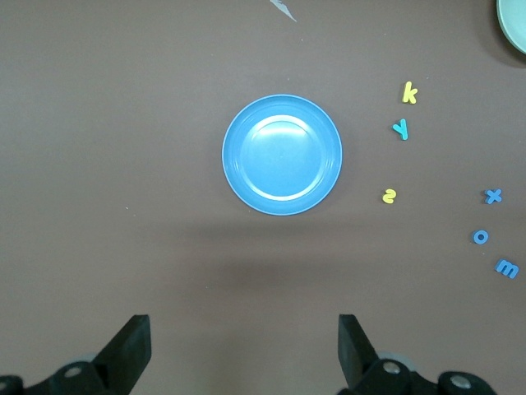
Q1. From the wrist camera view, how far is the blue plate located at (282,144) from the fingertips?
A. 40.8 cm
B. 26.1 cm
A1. A

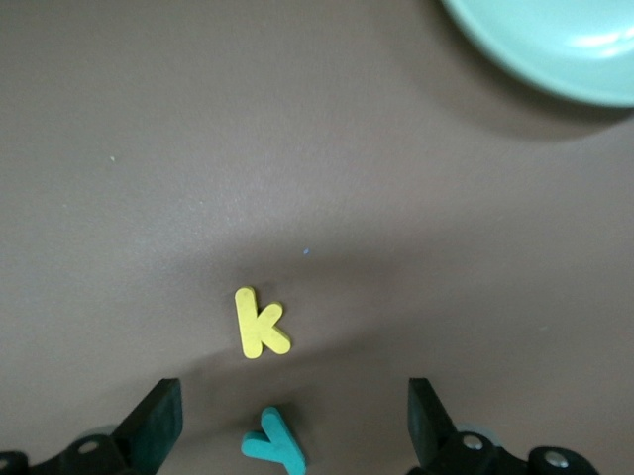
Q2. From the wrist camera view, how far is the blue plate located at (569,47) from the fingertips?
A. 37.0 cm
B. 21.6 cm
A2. B

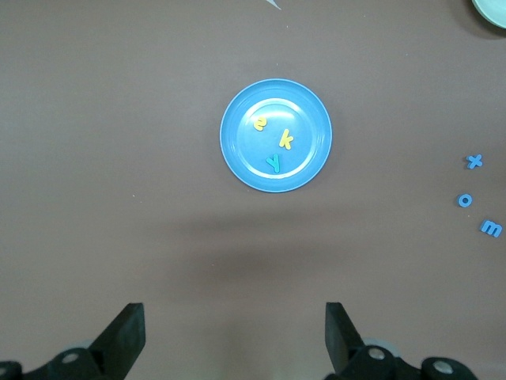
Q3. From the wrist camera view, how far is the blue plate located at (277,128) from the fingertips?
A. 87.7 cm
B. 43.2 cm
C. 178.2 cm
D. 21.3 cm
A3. B

